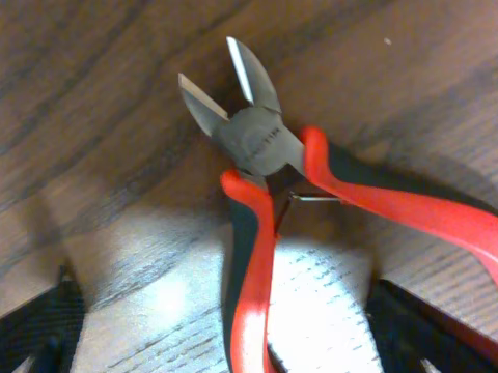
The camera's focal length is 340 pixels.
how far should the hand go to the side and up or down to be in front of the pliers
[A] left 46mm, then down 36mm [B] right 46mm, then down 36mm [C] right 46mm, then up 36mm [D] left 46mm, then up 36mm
C
